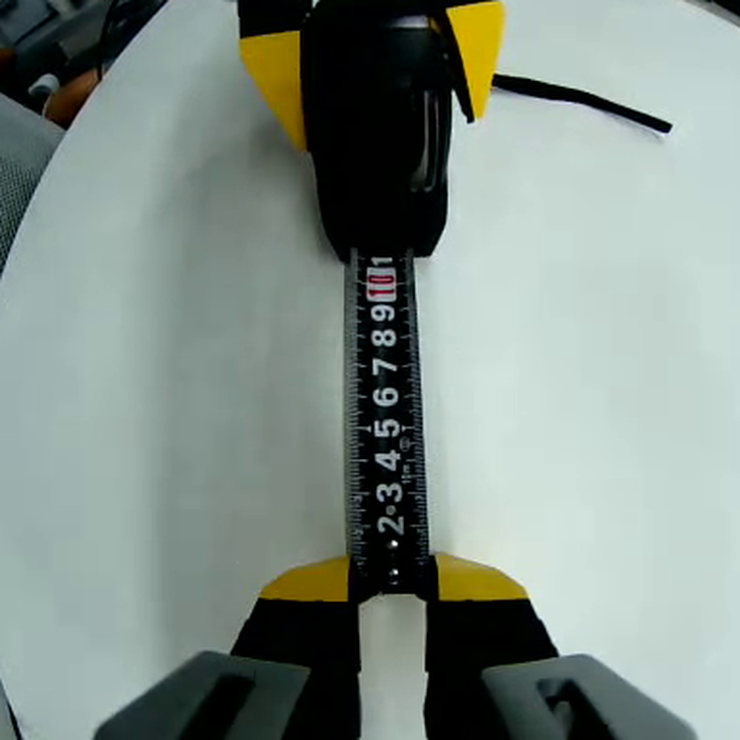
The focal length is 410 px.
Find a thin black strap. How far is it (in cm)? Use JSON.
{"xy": [518, 85], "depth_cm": 18.0}
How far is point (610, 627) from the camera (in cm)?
11.4
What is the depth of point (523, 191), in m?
0.163
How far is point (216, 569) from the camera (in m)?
0.127
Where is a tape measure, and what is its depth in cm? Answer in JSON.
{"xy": [385, 446], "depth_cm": 12.1}
